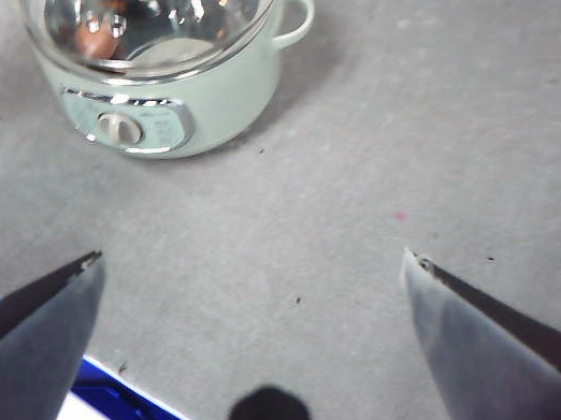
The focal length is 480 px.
If objects in the photo were listed from top to bottom, which of the knob or the brown egg near (98,45) would come later?
Answer: The knob
If only the right half of the picture were kept, would the knob be cropped out?
Answer: Yes
Starting from the middle of the photo, should the arm slide right or left to touch the knob?
Answer: Left
Seen from the wrist camera, if the arm fetches the brown egg near (98,45) and brings it back to the gripper's starting point, is the trip back a move to the left?
Answer: No
